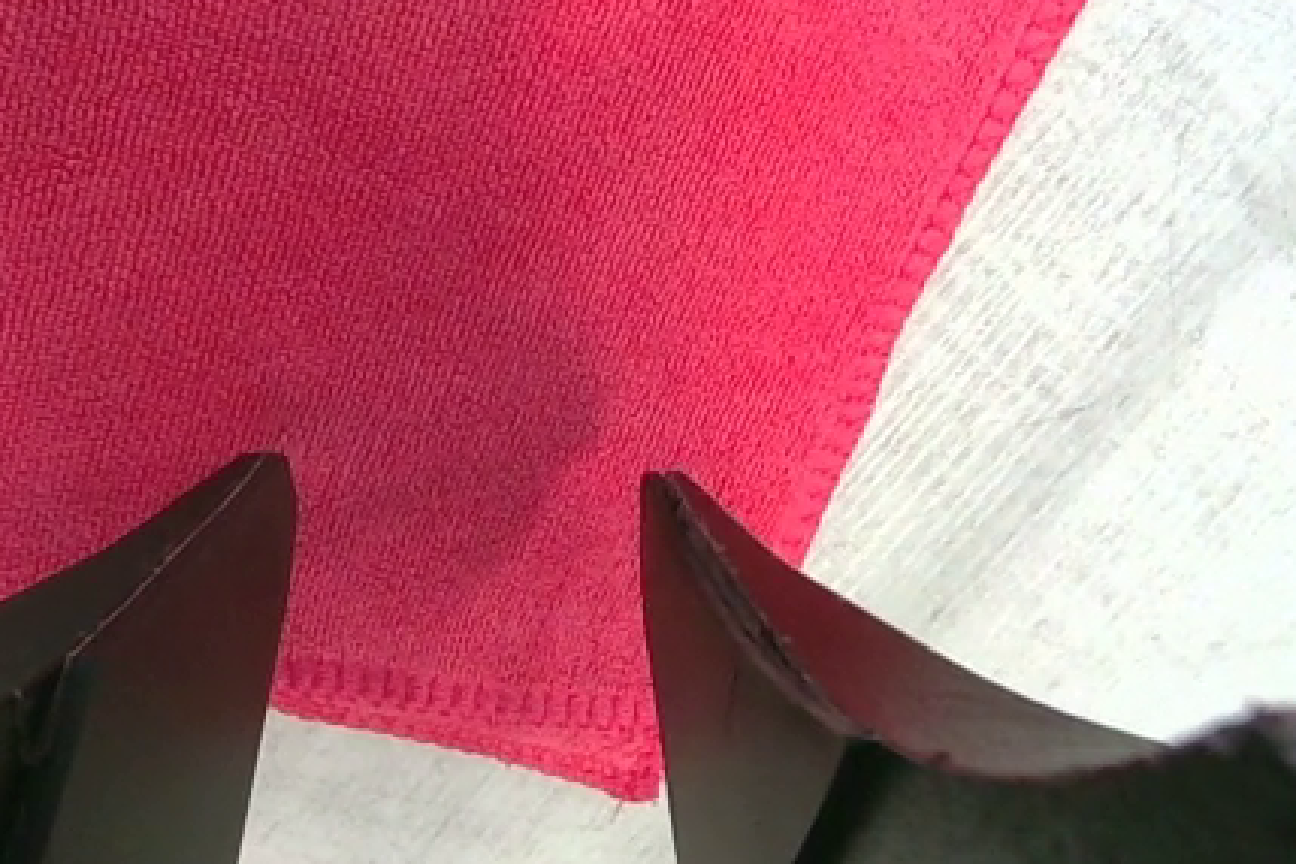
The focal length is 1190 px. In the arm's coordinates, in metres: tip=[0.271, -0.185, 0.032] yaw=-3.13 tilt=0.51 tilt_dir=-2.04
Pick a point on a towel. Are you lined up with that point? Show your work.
Towel: pixel (451, 61)
Where the gripper would land: (440, 439)
Error right in the picture ≈ 0.002 m
Error up in the picture ≈ 0.050 m
Picture right, in the arm's axes = (cos(yaw), sin(yaw)) = (cos(-3.13), sin(-3.13)) = (-1.000, -0.012)
Picture up, in the arm's axes = (-sin(yaw), cos(yaw)) = (0.012, -1.000)
Move = error right × picture right + error up × picture up = 0.002 × (-1.000, -0.012) + 0.050 × (0.012, -1.000) = (-0.001, -0.050) m
Goal = tip + move = (0.271, -0.185) + (-0.001, -0.050) = (0.270, -0.235) m
Length of the move = √((-0.001)² + (-0.050)²) = 0.050 m
Lined up (within 0.02 m)? 0.050 ≥ 0.02, so no
